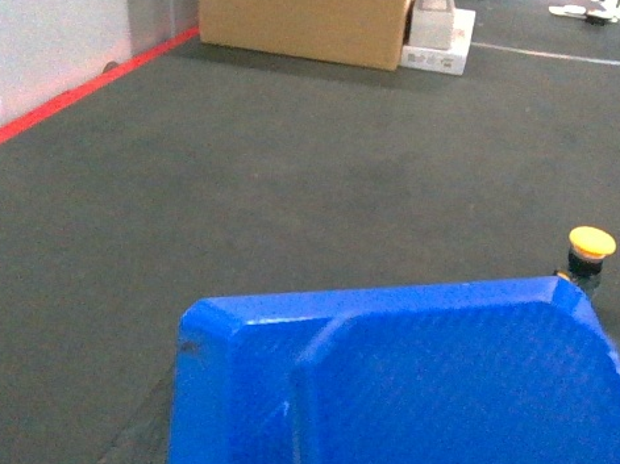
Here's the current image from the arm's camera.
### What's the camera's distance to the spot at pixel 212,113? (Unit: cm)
89.5

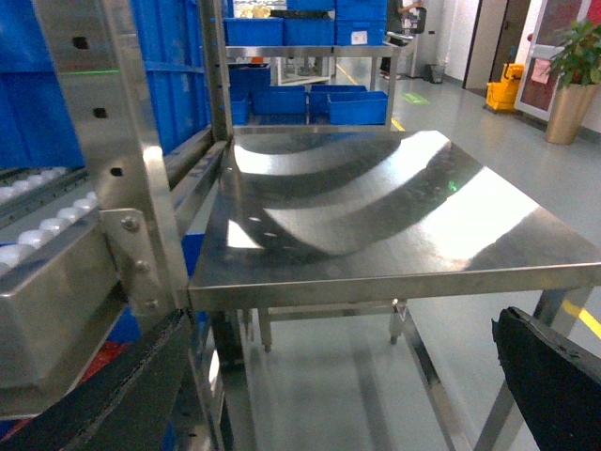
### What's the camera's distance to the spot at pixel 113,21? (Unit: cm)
26.3

